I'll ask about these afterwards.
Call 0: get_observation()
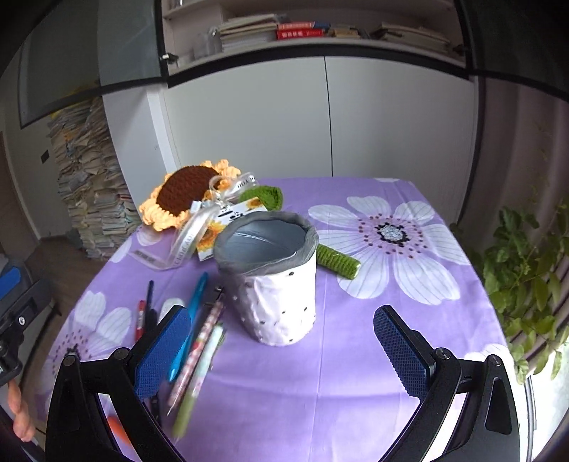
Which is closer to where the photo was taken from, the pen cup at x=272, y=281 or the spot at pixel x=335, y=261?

The pen cup at x=272, y=281.

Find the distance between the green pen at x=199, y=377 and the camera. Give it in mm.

Around 152 mm.

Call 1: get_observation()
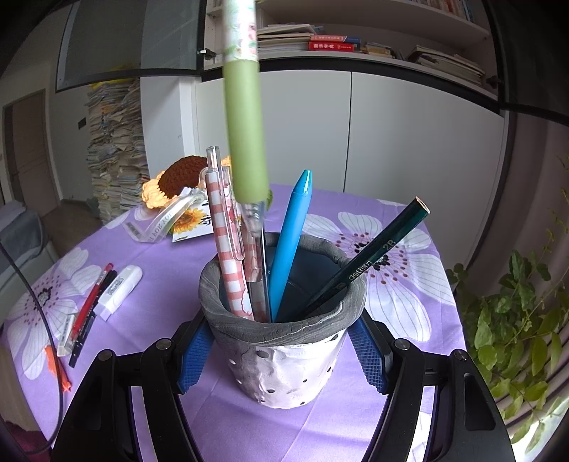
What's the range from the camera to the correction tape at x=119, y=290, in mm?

Around 183 mm.

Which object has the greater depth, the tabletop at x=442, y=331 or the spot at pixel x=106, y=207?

The spot at pixel x=106, y=207.

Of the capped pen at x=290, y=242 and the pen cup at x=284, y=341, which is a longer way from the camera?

The capped pen.

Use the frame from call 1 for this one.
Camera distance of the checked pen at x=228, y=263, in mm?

Around 91 mm.

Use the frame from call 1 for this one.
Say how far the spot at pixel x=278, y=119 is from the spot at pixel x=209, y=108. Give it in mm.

Around 257 mm.

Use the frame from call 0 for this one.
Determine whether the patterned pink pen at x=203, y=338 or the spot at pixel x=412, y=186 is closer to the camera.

The patterned pink pen at x=203, y=338.

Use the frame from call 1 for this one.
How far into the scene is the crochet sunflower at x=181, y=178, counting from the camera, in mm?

Around 350 mm.

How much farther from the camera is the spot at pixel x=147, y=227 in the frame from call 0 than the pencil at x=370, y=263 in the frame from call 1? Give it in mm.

310 mm.

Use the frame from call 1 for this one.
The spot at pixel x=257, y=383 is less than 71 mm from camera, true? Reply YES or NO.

NO.

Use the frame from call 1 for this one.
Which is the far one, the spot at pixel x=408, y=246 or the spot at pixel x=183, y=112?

The spot at pixel x=183, y=112.

